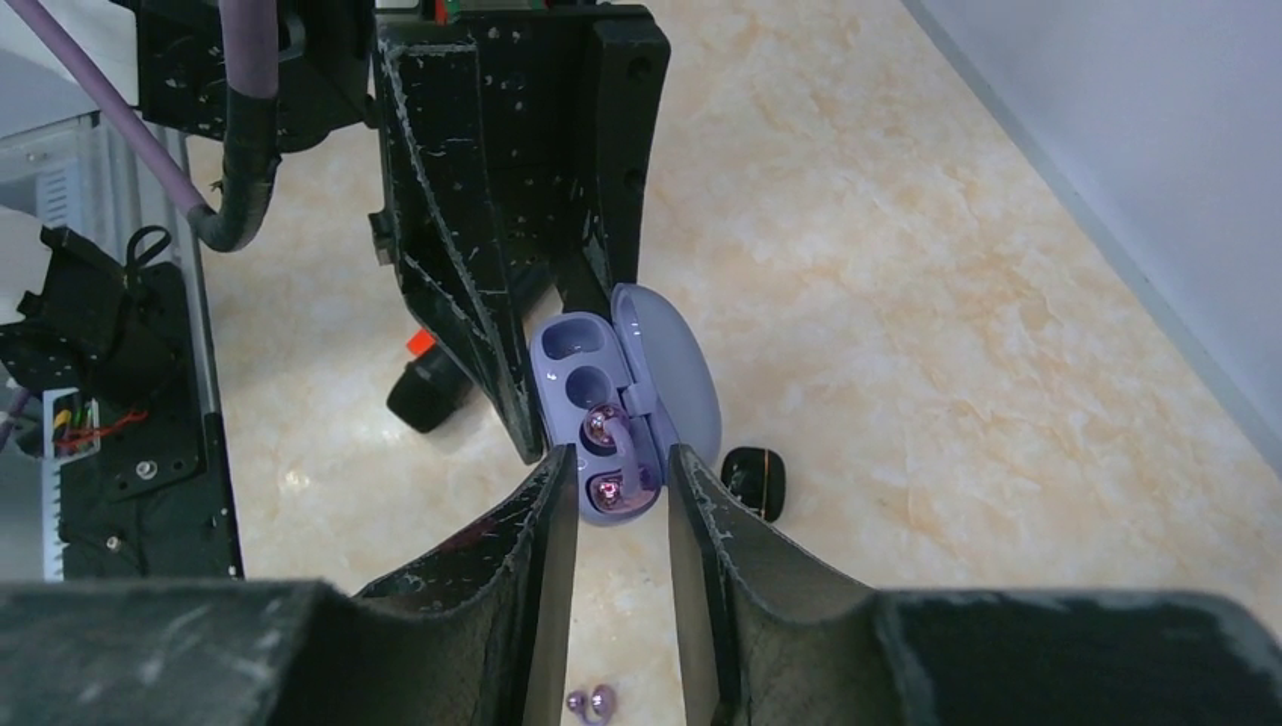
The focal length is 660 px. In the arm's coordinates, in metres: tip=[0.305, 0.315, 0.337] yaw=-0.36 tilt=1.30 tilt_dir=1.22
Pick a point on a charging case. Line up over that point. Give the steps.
Charging case: pixel (634, 366)
Where the gripper would land: (627, 491)
Error right in the picture: about 0.001 m
Error up in the picture: about 0.036 m
Picture right, in the arm's axes = (cos(yaw), sin(yaw)) = (cos(-0.36), sin(-0.36)) = (0.936, -0.352)
Picture up, in the arm's axes = (-sin(yaw), cos(yaw)) = (0.352, 0.936)
Move = error right * picture right + error up * picture up = 0.001 * (0.936, -0.352) + 0.036 * (0.352, 0.936) = (0.014, 0.033) m
Target = tip + move = (0.305, 0.315) + (0.014, 0.033) = (0.319, 0.348) m
Distance to move = sqrt(0.014^2 + 0.033^2) = 0.036 m
Lined up to begin with (within 0.02 m)? 0.036 >= 0.02, so no
